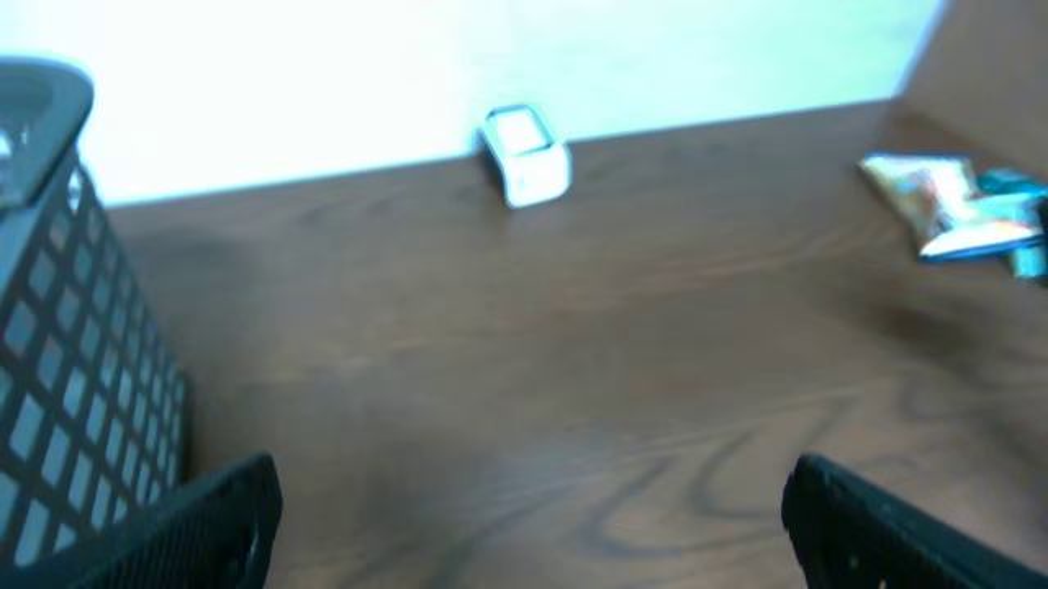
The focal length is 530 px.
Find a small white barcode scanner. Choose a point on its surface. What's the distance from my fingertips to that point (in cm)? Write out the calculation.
Where the fingertips would meet: pixel (524, 482), depth ~ 9.5 cm
Small white barcode scanner: pixel (533, 157), depth ~ 66.3 cm
Ahead = object depth - fingertip depth = 66.3 - 9.5 = 56.8 cm
Right of the fingertips ~ 0.5 cm
Down from the fingertips ~ -20.4 cm
Distance = sqrt(ahead**2 + right**2 + down**2) = sqrt(56.8**2 + 0.5**2 + (-20.4)**2) = 60.4 cm
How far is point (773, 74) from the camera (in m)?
0.880
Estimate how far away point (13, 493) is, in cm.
20.2
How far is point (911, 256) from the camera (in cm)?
66.1
